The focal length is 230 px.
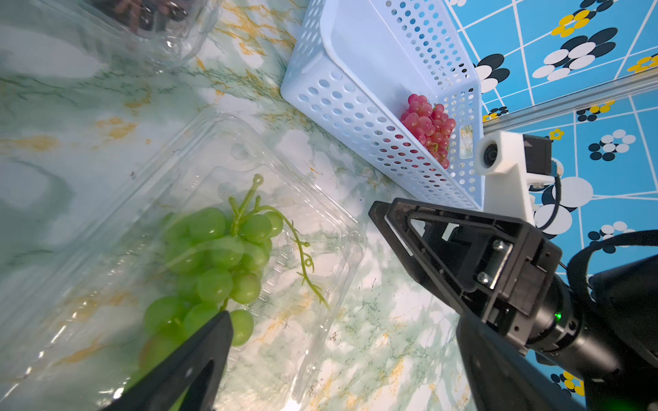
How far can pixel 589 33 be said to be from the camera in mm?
463

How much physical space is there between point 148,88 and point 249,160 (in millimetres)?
77

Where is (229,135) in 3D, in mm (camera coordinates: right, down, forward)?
(-89, -44, 186)

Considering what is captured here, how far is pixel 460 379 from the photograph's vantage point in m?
0.413

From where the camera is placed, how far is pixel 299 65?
0.196m

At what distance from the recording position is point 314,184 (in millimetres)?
240

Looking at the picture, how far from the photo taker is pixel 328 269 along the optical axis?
0.788 feet

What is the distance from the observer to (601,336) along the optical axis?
159mm

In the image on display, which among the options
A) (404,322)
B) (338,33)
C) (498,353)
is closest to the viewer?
(498,353)

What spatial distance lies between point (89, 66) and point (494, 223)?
26.7 cm

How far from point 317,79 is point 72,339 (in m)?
0.208

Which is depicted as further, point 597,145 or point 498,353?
point 597,145

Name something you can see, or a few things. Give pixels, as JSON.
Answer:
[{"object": "open clear container", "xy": [338, 271]}]

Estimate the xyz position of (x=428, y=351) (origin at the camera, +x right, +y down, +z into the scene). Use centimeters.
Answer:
(13.5, 22.7, 35.2)

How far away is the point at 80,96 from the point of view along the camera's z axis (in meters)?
0.131

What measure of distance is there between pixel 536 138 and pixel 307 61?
18.7cm

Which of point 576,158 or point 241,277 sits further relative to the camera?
point 576,158

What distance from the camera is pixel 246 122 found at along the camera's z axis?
19.7cm
